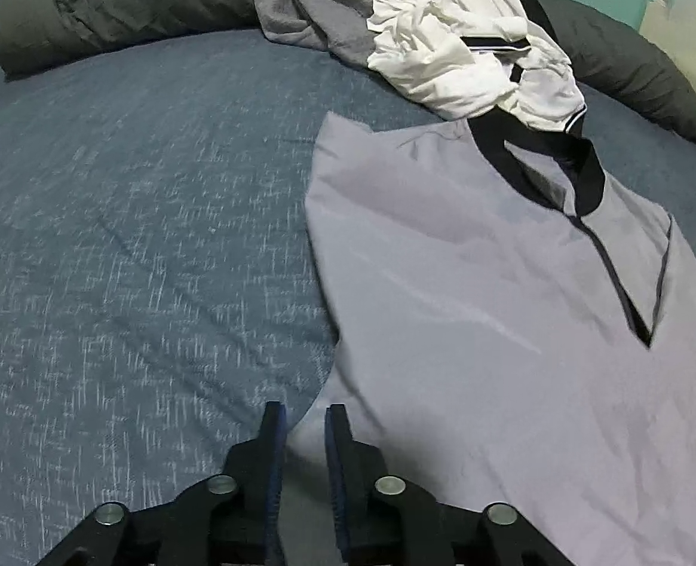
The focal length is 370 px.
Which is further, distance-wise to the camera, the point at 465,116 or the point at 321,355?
the point at 465,116

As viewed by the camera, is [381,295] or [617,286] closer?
[381,295]

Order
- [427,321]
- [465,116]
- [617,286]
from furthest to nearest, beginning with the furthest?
[465,116], [617,286], [427,321]

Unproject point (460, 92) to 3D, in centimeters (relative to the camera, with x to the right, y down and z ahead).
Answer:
(12.8, -21.0, 35.6)

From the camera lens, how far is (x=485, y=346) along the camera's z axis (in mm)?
189

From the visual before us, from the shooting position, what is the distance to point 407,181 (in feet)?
0.818

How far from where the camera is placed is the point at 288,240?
0.798ft

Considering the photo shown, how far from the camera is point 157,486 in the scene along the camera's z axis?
0.470ft

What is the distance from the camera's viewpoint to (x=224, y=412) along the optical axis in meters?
0.172

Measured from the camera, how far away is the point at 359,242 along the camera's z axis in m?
0.218

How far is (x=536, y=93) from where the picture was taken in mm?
443

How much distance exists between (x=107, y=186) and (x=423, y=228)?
25.6cm

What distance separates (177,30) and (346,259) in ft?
1.865

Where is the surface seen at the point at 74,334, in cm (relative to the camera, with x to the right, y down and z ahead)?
(-16.8, 2.9, 18.1)

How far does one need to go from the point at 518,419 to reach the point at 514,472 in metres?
0.028

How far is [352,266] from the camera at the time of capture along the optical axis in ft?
0.680

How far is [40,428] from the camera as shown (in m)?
0.143

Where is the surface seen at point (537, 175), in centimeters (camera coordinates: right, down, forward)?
(18.9, -10.8, 32.0)

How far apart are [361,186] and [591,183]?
0.304 meters

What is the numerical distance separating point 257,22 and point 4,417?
0.636 metres

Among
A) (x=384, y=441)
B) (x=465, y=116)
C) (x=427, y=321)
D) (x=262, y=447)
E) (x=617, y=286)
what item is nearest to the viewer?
(x=262, y=447)

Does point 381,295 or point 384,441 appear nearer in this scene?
point 384,441

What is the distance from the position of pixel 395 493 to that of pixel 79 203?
12.33 inches
